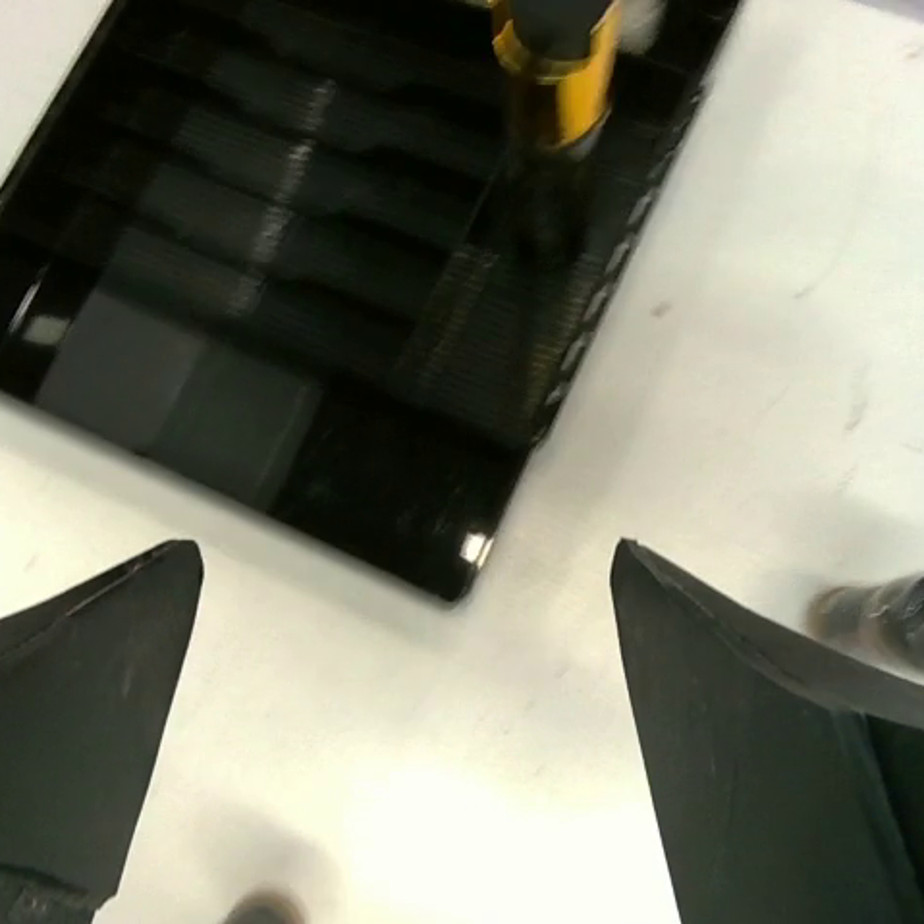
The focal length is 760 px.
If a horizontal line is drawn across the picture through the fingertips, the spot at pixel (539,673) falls below it.
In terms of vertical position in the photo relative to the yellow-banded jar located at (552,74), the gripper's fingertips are further down.
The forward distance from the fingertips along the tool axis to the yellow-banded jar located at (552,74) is 7.9 in.
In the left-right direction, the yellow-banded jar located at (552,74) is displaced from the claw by 1.8 in to the right.
